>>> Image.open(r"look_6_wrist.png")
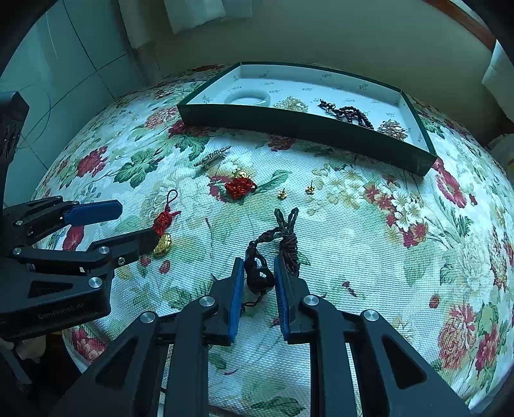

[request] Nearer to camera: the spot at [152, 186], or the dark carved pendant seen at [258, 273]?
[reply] The dark carved pendant seen at [258, 273].
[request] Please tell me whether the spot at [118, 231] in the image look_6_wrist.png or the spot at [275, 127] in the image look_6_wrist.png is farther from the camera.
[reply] The spot at [275, 127] in the image look_6_wrist.png.
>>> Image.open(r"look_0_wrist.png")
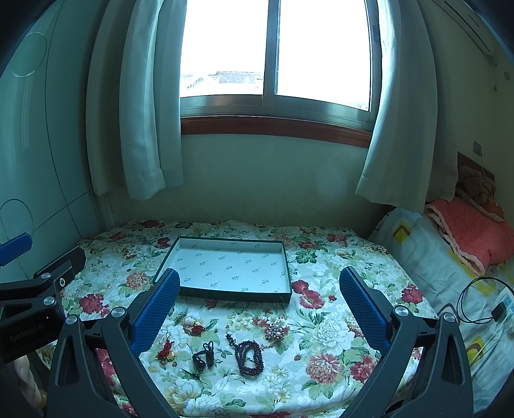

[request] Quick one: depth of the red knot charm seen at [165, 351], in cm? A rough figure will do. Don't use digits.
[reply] Twenty-eight centimetres.
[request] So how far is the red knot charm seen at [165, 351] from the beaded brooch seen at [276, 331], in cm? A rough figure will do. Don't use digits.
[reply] Twenty-three centimetres.
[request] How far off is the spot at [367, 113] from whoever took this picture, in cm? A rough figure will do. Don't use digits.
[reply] Seventy-six centimetres.
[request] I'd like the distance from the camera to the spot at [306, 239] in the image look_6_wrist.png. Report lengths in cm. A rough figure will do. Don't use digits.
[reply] Fifteen centimetres.
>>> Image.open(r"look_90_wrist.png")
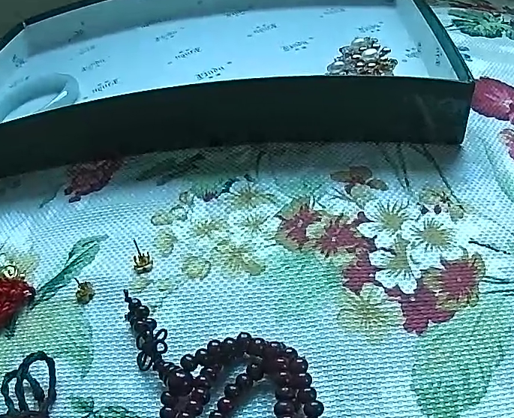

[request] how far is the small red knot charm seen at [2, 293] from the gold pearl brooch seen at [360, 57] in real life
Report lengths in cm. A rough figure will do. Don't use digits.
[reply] Twenty-one centimetres.
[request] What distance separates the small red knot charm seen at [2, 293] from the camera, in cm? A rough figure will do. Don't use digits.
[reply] Sixteen centimetres.
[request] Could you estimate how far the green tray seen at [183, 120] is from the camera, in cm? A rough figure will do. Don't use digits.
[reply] Twenty-one centimetres.
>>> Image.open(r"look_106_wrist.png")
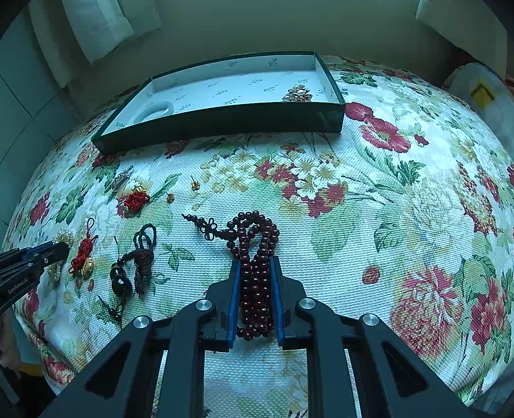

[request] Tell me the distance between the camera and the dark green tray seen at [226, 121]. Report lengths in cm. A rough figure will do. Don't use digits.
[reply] Twenty centimetres.
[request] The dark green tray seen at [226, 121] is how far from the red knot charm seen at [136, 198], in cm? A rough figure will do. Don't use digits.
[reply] Twelve centimetres.
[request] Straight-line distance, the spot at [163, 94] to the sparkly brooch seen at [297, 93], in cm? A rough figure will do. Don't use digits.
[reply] Twenty-six centimetres.
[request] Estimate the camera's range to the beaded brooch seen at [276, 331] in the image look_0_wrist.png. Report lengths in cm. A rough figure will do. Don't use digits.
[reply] Thirty-five centimetres.
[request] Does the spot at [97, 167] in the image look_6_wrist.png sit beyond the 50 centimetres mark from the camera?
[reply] No.
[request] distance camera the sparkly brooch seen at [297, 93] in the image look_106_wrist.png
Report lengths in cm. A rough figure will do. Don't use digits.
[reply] Twenty-two centimetres.
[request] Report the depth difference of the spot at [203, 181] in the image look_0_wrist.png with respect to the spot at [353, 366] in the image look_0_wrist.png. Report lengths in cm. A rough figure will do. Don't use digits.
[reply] Fifty-one centimetres.
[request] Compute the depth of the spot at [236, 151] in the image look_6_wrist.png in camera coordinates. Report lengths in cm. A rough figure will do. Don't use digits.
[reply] Twenty-one centimetres.
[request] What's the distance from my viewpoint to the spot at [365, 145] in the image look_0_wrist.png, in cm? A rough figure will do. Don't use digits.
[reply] Seventy-two centimetres.
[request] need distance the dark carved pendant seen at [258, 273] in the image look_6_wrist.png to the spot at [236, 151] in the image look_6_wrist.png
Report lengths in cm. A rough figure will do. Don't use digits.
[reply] Fourteen centimetres.
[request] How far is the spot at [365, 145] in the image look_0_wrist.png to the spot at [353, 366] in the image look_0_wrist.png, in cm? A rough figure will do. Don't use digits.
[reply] Seventy-nine centimetres.
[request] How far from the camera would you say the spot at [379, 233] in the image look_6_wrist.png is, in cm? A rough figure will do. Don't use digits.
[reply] Fourteen centimetres.
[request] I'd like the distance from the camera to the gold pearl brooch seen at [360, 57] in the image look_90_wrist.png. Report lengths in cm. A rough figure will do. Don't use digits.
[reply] Twenty-four centimetres.
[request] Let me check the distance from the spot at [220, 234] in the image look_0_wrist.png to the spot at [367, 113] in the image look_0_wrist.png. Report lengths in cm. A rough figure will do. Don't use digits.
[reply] Eighty-six centimetres.
